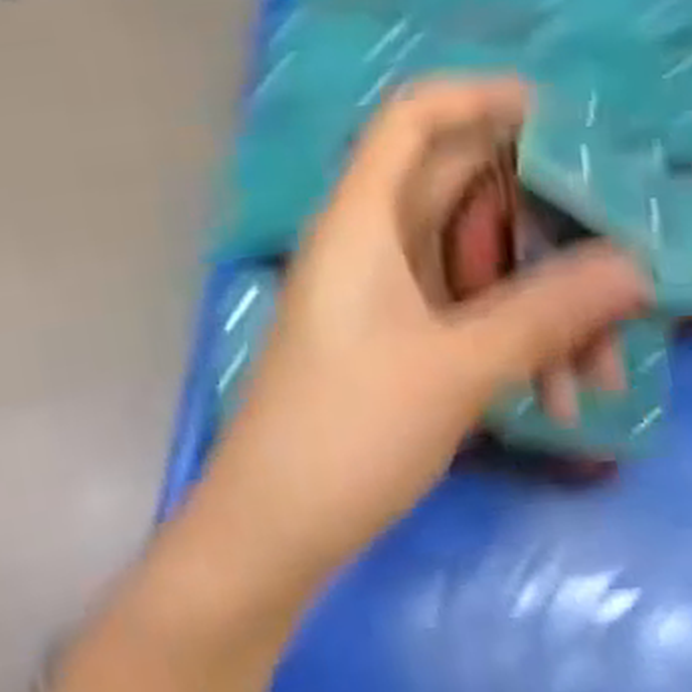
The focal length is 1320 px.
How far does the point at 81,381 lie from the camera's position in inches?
23.46

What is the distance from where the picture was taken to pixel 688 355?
48.0cm

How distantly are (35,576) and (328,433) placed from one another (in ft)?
1.037

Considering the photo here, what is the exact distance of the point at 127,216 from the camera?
0.595 meters

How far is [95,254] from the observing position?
593 mm

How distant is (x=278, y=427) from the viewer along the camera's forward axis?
1.010 ft

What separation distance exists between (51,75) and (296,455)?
322mm

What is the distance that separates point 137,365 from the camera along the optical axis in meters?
0.604

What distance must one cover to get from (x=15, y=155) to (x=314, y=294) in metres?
0.310

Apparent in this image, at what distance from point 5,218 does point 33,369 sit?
68mm

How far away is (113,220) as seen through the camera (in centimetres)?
59.4

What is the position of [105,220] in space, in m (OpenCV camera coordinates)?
(-0.108, -0.057, 0.592)

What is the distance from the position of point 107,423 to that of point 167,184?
0.111m

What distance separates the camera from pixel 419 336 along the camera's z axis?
30.1 cm

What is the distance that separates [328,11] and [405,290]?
19.4 centimetres

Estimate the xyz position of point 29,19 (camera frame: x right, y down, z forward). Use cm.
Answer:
(-13.7, -14.1, 56.0)

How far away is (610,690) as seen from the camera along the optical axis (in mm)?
456

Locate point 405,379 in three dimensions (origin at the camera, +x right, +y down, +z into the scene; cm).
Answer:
(1.3, 0.7, 30.3)
